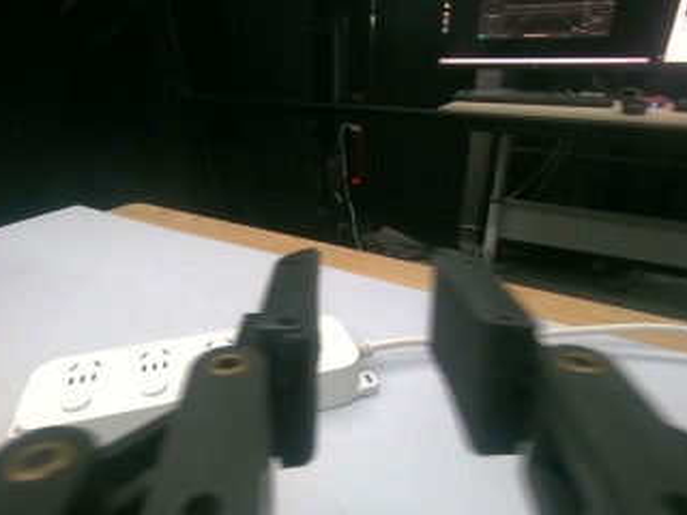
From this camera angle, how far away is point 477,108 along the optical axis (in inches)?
49.54

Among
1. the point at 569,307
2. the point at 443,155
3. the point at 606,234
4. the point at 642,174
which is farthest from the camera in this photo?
the point at 443,155

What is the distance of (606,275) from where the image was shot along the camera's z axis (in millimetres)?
2001

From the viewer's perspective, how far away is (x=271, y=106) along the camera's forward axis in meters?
1.333

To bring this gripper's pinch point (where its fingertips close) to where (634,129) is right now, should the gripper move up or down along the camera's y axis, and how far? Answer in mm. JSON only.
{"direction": "up", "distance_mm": 268}

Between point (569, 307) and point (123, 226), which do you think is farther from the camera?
point (123, 226)

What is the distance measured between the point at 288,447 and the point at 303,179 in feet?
5.729

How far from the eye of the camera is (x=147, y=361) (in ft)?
0.973

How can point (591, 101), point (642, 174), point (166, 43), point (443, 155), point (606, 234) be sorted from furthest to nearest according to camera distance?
point (443, 155), point (642, 174), point (606, 234), point (166, 43), point (591, 101)

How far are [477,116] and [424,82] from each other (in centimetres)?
100.4

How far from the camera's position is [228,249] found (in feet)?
1.796

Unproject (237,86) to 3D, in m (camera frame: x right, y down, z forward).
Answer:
(-0.349, -0.559, 1.510)

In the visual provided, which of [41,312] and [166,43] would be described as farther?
[166,43]

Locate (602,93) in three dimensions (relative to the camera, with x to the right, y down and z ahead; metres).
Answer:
(0.830, -0.529, 1.524)

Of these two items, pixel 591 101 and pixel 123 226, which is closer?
pixel 123 226

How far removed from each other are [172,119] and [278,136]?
36.9 cm

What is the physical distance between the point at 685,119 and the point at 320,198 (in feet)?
4.134

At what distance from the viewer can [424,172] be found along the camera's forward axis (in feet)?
7.196

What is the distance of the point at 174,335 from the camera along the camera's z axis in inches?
14.89

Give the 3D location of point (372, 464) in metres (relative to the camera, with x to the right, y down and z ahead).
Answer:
(0.016, 0.118, 0.266)

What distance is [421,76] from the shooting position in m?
1.997

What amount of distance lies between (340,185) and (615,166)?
111.7 centimetres

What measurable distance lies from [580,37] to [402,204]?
3.474ft

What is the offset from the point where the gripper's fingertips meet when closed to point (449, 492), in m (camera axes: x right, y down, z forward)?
(0.052, 0.119, 0.138)

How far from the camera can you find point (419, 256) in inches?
86.55

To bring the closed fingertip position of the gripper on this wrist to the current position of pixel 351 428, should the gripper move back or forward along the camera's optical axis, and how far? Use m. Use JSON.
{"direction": "forward", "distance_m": 0.180}

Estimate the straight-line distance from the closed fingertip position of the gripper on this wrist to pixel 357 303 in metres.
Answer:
0.325
